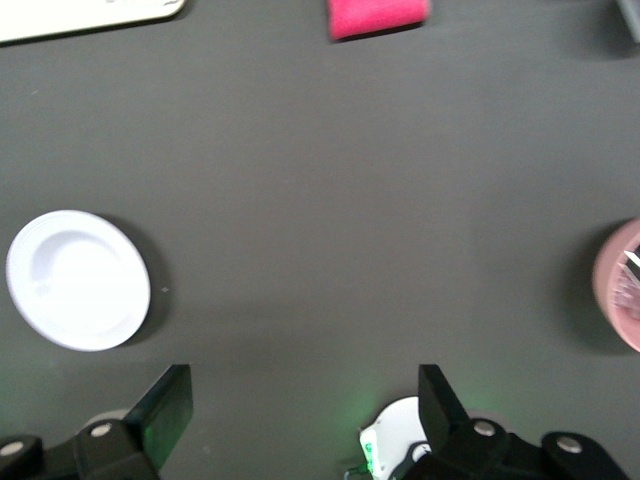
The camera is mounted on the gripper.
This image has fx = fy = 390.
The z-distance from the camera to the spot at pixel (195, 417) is 25.6 in.
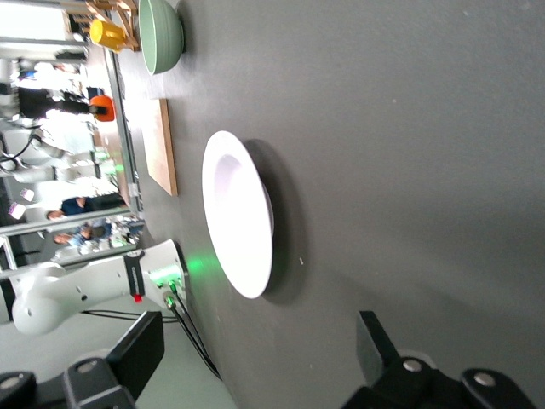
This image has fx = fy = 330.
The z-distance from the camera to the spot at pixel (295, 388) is 16.7 in.
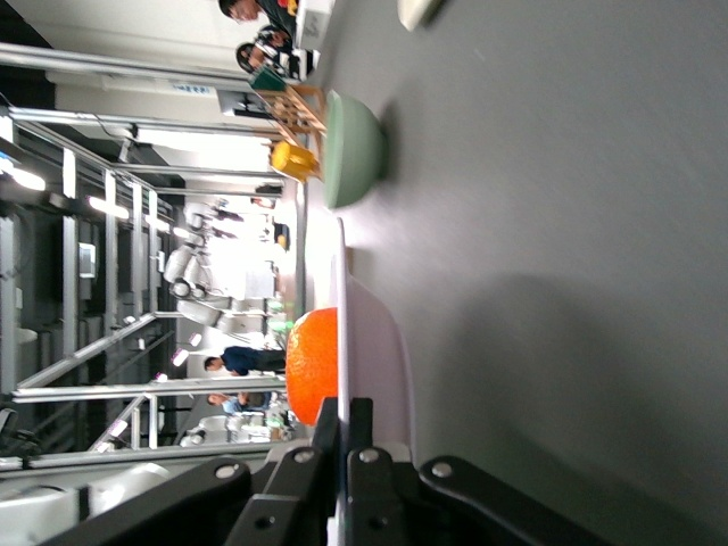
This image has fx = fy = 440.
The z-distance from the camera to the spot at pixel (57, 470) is 50.1 in.
